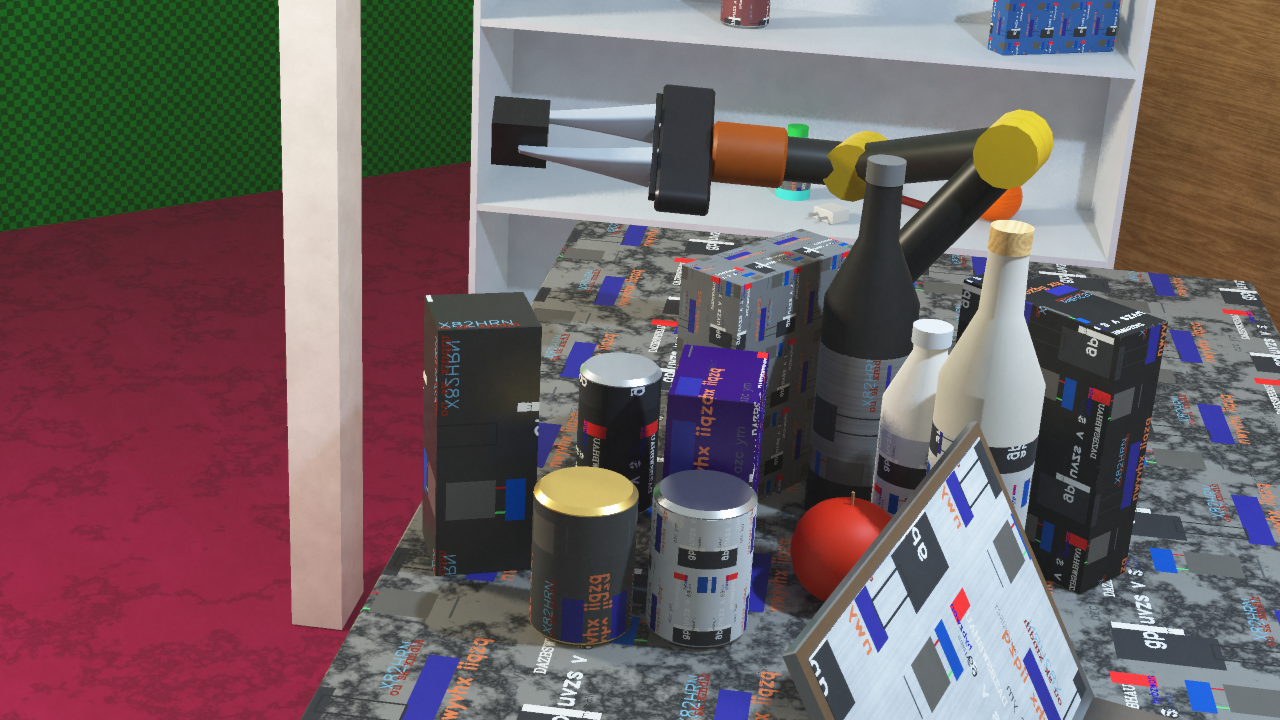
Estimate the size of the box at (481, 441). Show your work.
Actual span ≈ 21.2 cm
Endpoints: (480, 572), (483, 293)
Span in pixels = √((483 - 480)² + (572 - 293)²) = 279 px
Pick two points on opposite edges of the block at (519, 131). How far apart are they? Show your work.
Actual span ≈ 6.2 cm
Endpoints: (517, 165), (522, 98)
Span in pixels = √((522 - 517)² + (165 - 98)²) = 67 px
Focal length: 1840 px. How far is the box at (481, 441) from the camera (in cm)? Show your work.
Distance = focal length × actual span / span in pixels = 1840 × 21.2 / 279 = 139.8 cm
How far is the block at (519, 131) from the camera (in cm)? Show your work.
Distance = focal length × actual span / span in pixels = 1840 × 6.2 / 67 = 170.3 cm
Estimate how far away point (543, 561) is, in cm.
128.6
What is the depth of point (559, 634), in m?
1.297
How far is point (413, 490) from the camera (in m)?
3.439
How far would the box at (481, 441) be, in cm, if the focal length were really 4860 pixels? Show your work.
Distance = focal length × actual span / span in pixels = 4860 × 21.2 / 279 = 369.3 cm
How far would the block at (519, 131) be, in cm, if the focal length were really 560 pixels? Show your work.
Distance = focal length × actual span / span in pixels = 560 × 6.2 / 67 = 51.8 cm
